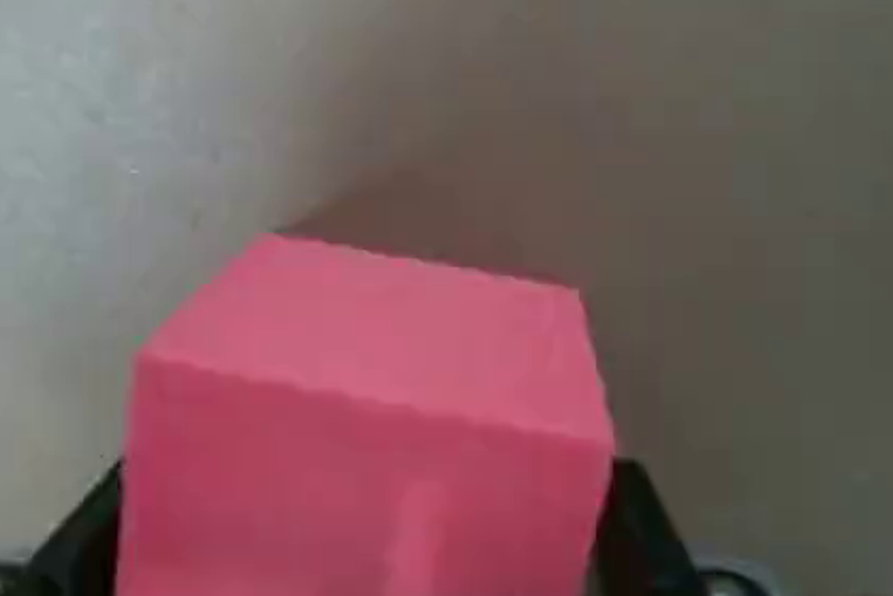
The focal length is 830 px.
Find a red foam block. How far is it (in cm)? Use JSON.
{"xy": [370, 449], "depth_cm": 10.8}
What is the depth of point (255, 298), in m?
0.135
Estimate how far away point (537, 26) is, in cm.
14.1
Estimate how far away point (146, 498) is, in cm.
11.0
